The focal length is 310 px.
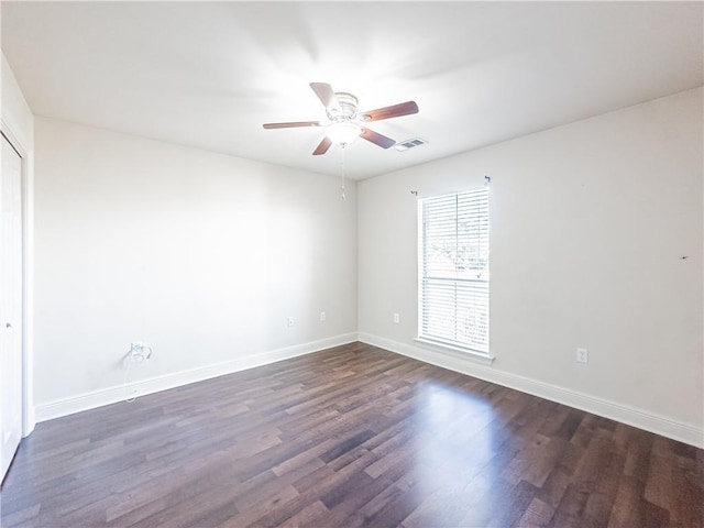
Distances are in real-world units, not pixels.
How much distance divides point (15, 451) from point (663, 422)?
15.1ft

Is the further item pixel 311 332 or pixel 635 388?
pixel 311 332

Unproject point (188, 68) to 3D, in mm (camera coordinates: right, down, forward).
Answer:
(-1017, -1216, 1947)

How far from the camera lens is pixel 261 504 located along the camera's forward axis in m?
1.69

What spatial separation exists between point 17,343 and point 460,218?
4083 mm

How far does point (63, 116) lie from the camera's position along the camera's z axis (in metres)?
2.57

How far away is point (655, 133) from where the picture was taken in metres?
2.35

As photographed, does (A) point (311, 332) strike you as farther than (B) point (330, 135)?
Yes

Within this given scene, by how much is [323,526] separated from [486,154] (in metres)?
3.43

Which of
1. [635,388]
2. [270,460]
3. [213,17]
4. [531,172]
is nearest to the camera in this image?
[213,17]

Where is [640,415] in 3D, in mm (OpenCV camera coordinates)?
(2234, 1170, 2420)

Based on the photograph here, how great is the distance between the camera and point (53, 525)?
1.56 metres

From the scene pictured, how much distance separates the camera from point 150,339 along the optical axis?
3084 mm

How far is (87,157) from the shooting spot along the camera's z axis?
2.77m

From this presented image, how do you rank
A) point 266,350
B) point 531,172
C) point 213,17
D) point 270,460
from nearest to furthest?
point 213,17
point 270,460
point 531,172
point 266,350

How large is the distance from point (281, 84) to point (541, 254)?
8.81ft

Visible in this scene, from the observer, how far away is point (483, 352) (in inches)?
134

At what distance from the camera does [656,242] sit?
2361mm

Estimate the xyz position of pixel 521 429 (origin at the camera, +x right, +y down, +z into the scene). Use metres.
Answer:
(1.31, 1.27, 2.40)

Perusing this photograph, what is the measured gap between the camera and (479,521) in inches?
61.7

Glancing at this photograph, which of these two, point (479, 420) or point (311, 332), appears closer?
point (479, 420)

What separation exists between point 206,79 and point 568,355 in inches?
143

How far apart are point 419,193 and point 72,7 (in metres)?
3.37
